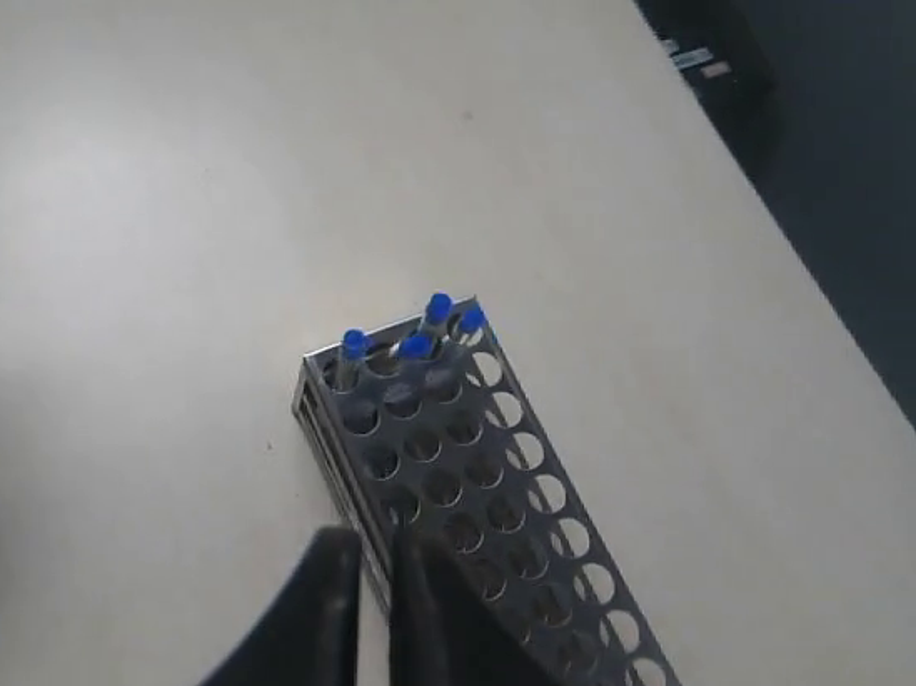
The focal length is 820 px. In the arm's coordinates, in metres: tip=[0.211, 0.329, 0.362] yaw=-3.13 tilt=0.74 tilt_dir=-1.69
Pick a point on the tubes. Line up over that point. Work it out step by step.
Tubes: at (417, 349)
Where the gripper would land: (290, 666)
Gap right in the image ≈ 0.058 m
Gap up in the image ≈ 0.160 m
Image right, in the arm's axes = (cos(yaw), sin(yaw)) = (cos(-3.13), sin(-3.13)) = (-1.000, -0.012)
Image up, in the arm's axes = (-sin(yaw), cos(yaw)) = (0.012, -1.000)
Move = gap right * image right + gap up * image up = 0.058 * (-1.000, -0.012) + 0.160 * (0.012, -1.000) = (-0.056, -0.161) m
Target = tip + move = (0.211, 0.329) + (-0.056, -0.161) = (0.155, 0.168) m
Distance to move = sqrt((-0.056)^2 + (-0.161)^2) = 0.170 m
Already lined up (within 0.02 m)? 0.170 >= 0.02, so no
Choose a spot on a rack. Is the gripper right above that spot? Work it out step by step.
Rack: at (536, 519)
Where the gripper would land: (290, 666)
Gap right in the image ≈ 0.124 m
Gap up in the image ≈ 0.073 m
Image right, in the arm's axes = (cos(yaw), sin(yaw)) = (cos(-3.13), sin(-3.13)) = (-1.000, -0.012)
Image up, in the arm's axes = (-sin(yaw), cos(yaw)) = (0.012, -1.000)
Move = gap right * image right + gap up * image up = 0.124 * (-1.000, -0.012) + 0.073 * (0.012, -1.000) = (-0.123, -0.074) m
Target = tip + move = (0.211, 0.329) + (-0.123, -0.074) = (0.088, 0.255) m
Distance to move = sqrt((-0.123)^2 + (-0.074)^2) = 0.144 m
Lined up (within 0.02 m)? 0.144 >= 0.02, so no
